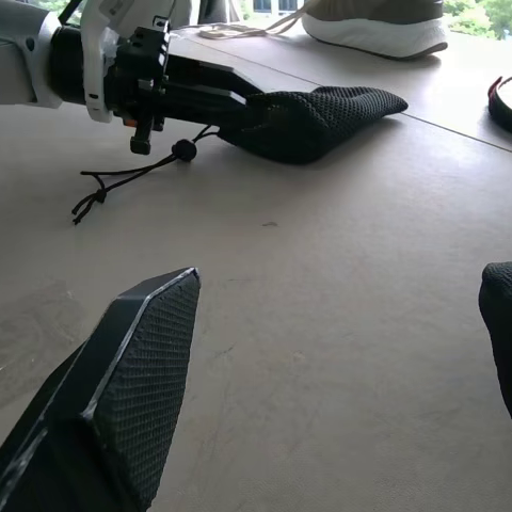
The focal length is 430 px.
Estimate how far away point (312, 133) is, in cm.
30.1
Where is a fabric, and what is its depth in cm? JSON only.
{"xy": [291, 127], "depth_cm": 30.1}
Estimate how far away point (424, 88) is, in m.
0.465
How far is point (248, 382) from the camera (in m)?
0.163
